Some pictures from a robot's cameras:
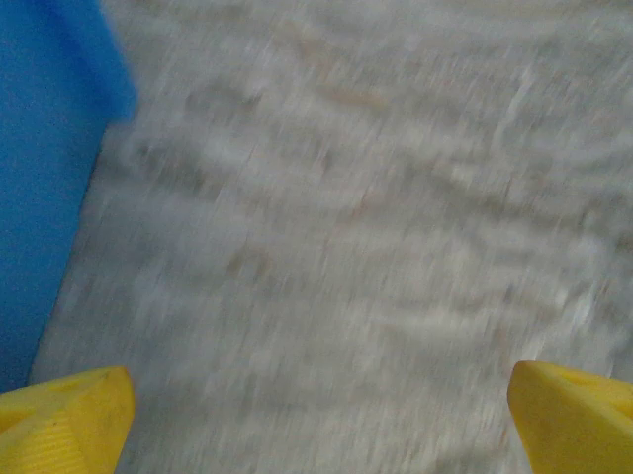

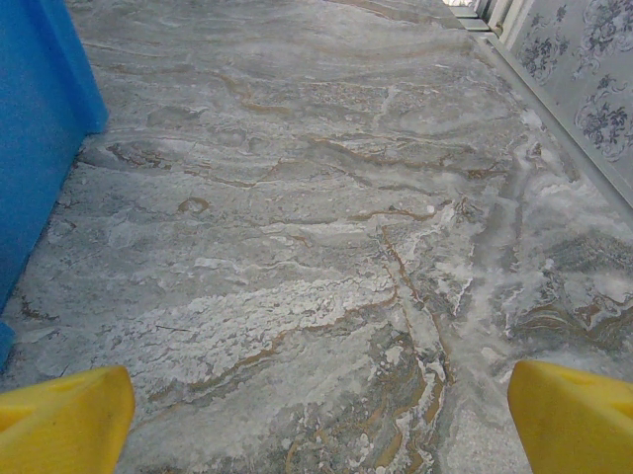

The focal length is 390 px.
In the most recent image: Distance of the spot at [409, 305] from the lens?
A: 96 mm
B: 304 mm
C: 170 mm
C

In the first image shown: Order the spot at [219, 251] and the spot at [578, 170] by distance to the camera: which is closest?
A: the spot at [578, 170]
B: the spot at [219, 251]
B

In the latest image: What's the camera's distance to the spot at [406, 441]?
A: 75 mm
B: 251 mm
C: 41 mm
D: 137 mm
D

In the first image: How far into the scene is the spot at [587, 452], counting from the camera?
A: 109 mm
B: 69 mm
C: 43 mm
B

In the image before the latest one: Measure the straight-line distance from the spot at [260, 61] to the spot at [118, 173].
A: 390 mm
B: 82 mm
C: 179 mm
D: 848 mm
B

